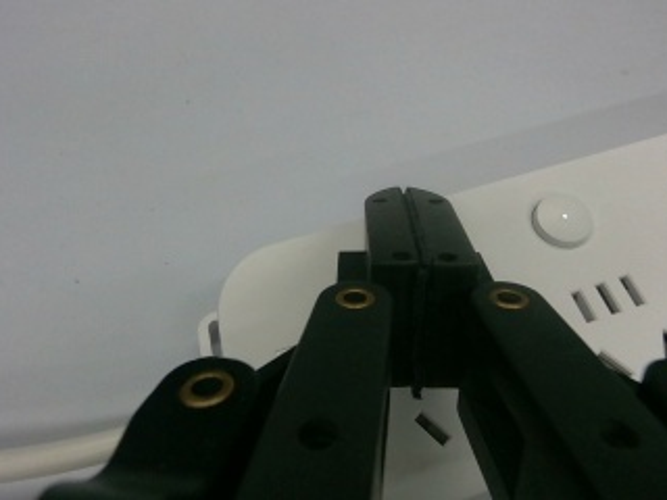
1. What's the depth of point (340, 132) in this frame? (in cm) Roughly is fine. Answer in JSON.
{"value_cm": 18}
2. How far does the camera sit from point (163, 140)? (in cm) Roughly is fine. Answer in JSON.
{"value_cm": 18}
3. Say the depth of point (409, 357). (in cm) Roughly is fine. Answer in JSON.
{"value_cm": 8}
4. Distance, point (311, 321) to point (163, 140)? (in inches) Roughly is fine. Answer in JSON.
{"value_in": 5}
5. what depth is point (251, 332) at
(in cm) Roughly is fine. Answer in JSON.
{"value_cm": 11}
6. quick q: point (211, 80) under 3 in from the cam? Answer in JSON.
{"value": false}
